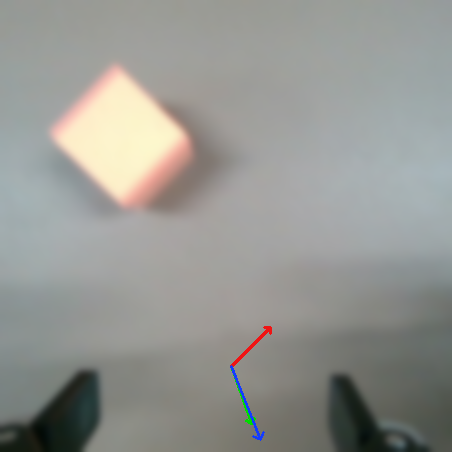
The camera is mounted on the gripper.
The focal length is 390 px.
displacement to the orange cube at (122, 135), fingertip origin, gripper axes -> Left 0.061 m / up 0.123 m / forward 0.086 m.
